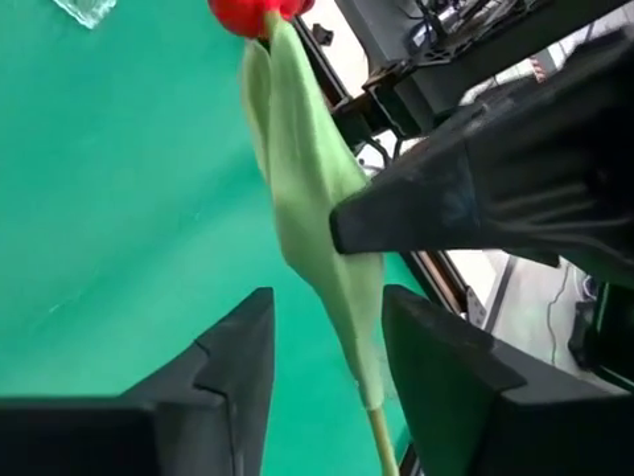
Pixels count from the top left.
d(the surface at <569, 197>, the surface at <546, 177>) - 0.9 centimetres
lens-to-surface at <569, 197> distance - 11.1 centimetres
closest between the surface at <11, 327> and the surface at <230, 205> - the surface at <11, 327>
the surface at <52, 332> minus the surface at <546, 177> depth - 20.6 centimetres
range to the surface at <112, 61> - 39.1 centimetres
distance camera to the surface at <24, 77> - 33.4 centimetres
